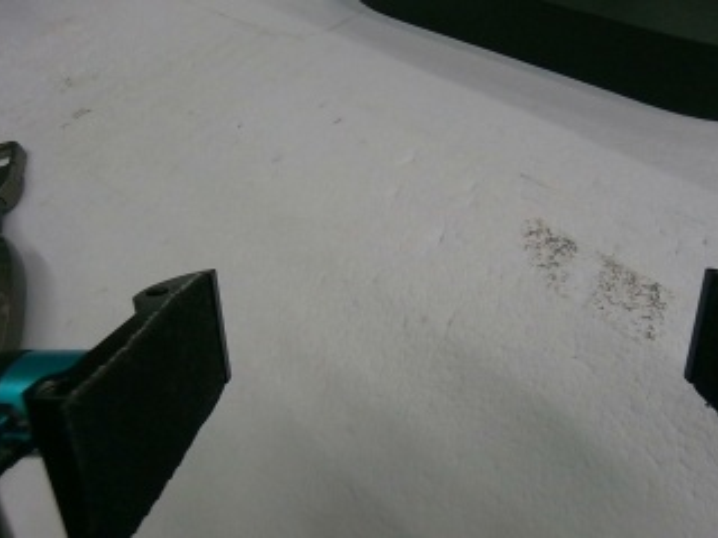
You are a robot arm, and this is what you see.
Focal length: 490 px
Estimate depth: the spot at pixel column 492, row 321. Answer: ~5.7 inches
How far is the spot at pixel column 373, row 164 from where the picture was taken? Answer: ~7.7 inches
Give me the depth of the spot at pixel column 544, row 400. Answer: ~5.1 inches
Is the spot at pixel column 391, row 93 more than 6.7 inches from where the picture was taken? True or false? Answer: True
The spot at pixel column 115, row 90 or the spot at pixel column 63, row 184: which one is farther away from the camera? Answer: The spot at pixel column 115, row 90
Report the depth value at the spot at pixel column 321, row 101. Answer: ~8.8 inches
Find the real distance, not the image one, between the spot at pixel column 321, row 101 and the spot at pixel column 544, row 400. Answer: ~6.4 inches
